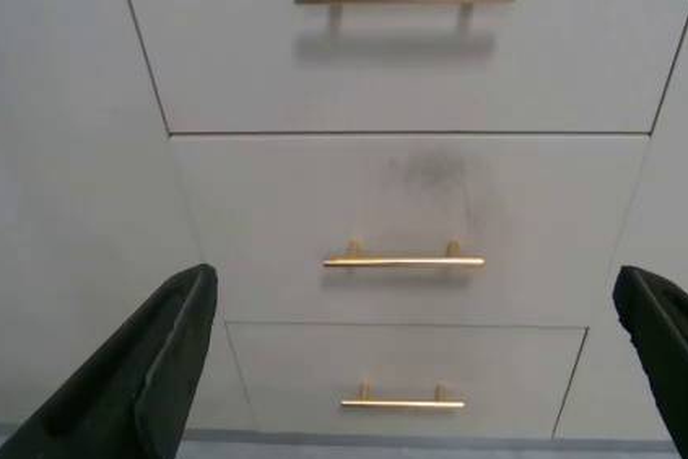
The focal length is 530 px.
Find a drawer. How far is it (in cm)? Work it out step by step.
Pixel: (269, 65)
Edge pixels: (152, 65), (669, 65)
Size in pixels = 669 - 152 = 517 px
Physical size ≈ 40.2 cm
Depth = focal length * physical size / size in pixels = 530 * 40.2 / 517 = 41.2 cm
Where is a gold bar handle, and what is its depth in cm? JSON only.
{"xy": [355, 261], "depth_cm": 53.2}
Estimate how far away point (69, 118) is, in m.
0.444
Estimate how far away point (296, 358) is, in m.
0.664
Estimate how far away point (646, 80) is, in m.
0.419
